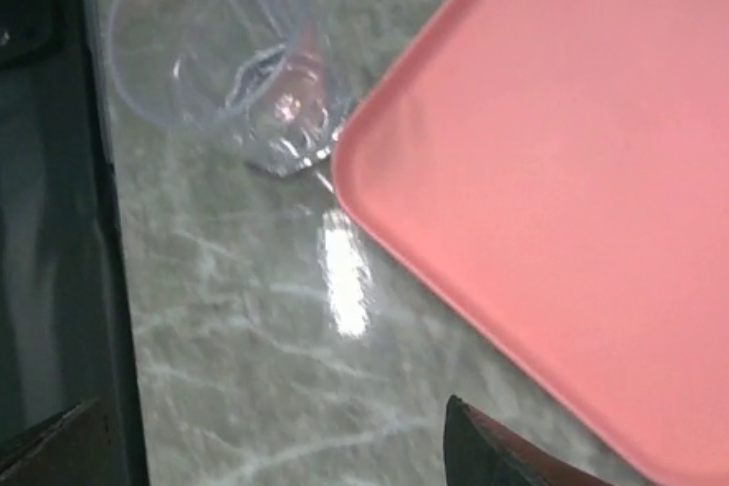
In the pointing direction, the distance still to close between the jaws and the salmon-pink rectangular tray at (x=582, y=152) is 15.1 centimeters.
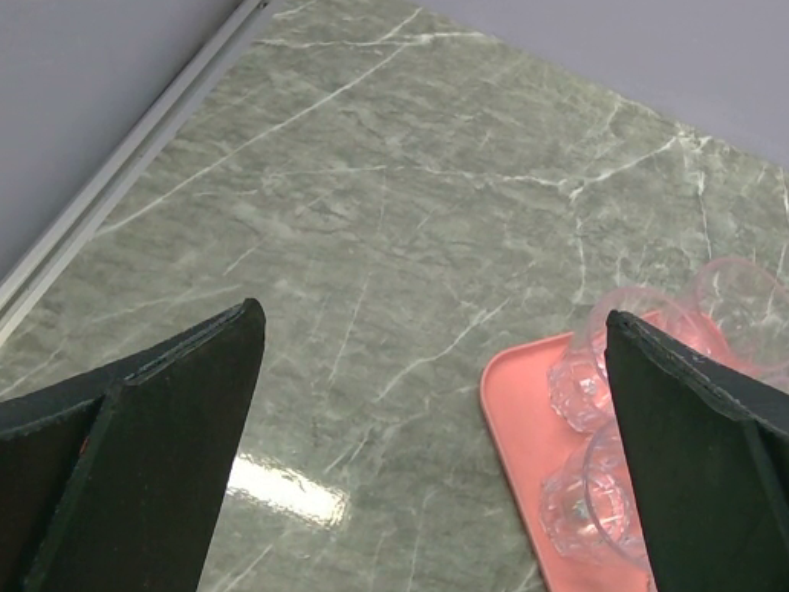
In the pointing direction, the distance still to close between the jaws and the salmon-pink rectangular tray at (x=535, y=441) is 8.2 centimeters.
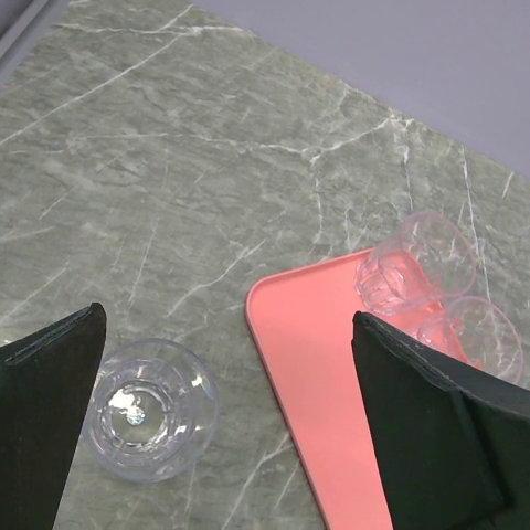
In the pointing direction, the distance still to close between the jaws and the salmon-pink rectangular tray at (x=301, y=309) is 15.7 centimeters.
